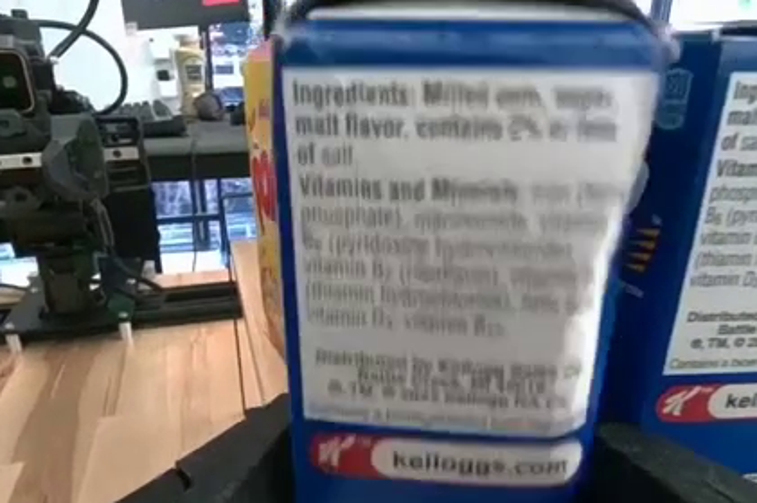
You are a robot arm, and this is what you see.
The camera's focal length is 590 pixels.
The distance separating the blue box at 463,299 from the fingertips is 4.4 cm.
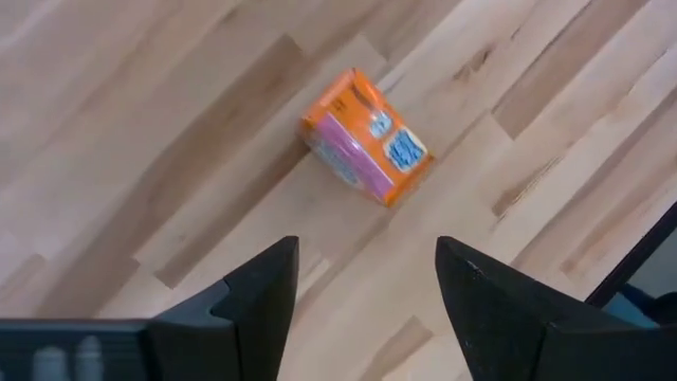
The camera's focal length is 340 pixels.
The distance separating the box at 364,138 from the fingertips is 9.6 cm.
